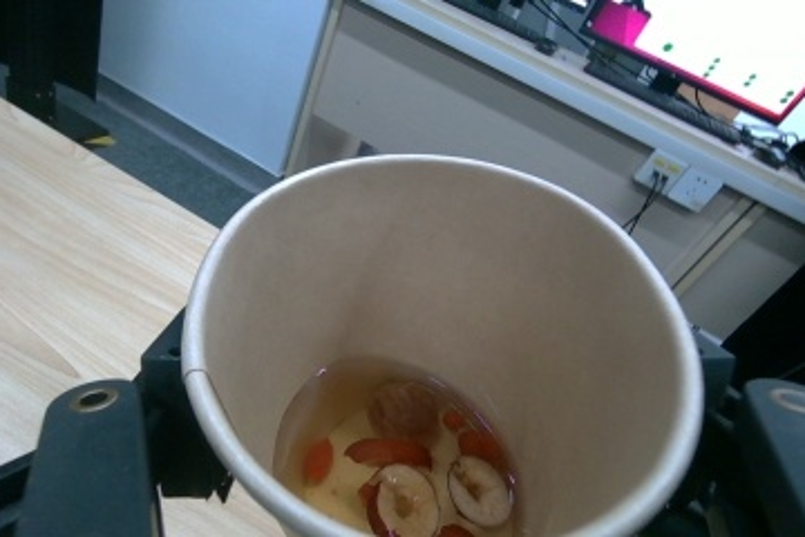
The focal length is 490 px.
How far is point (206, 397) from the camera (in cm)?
6.3
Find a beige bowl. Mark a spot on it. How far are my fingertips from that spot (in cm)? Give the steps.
Where the fingertips would meet: at (408, 296), depth ≈ 11.2 cm
Beige bowl: at (428, 262), depth ≈ 12.1 cm
Ahead = object depth − fingertip depth = 12.1 − 11.2 = 0.9 cm
Right of the fingertips ≈ 0.6 cm
Down from the fingertips ≈ -0.8 cm
Straight-line distance = √(ahead² + right² + down²) = √(0.9² + 0.6² + (-0.8)²) = 1.3 cm
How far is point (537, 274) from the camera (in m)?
0.102
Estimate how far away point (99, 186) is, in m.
0.435
